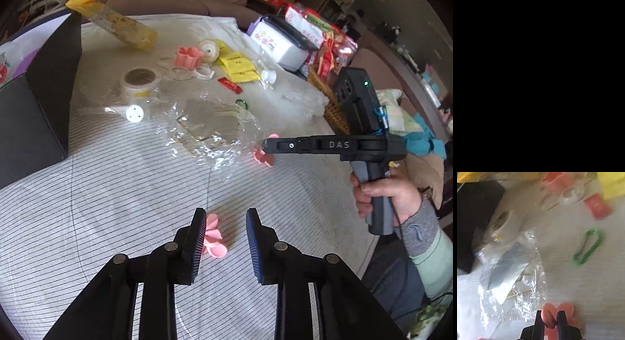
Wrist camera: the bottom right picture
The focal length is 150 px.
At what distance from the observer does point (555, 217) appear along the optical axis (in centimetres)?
20.7

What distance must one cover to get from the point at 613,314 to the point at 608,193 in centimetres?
14.6

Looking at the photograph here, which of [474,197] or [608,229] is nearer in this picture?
[608,229]

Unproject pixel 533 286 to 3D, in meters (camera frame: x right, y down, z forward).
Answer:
(-0.010, 0.036, 0.171)

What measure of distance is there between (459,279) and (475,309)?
0.141m

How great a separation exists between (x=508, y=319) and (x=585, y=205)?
18.1 cm

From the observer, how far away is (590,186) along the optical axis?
0.195 metres

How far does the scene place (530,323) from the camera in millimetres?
151

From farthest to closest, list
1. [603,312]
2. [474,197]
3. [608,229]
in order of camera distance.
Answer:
1. [474,197]
2. [608,229]
3. [603,312]

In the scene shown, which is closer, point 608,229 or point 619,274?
point 619,274

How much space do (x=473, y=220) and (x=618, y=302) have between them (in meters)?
0.334

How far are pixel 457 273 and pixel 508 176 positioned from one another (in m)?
0.267

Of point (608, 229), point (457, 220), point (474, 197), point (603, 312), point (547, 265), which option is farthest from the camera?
point (474, 197)

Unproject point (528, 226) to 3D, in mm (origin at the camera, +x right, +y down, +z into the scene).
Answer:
(-21, -49, 237)

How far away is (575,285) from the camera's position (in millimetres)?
140

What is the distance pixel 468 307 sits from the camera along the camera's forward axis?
0.803ft

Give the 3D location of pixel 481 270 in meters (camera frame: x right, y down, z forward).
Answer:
(-0.117, 0.027, 0.270)

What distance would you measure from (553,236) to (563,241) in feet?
0.065

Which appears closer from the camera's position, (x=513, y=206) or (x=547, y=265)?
(x=547, y=265)

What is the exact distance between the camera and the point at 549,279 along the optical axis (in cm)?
16.2

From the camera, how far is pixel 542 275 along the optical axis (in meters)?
0.171

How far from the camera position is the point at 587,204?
0.178 meters

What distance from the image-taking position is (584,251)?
0.497 ft
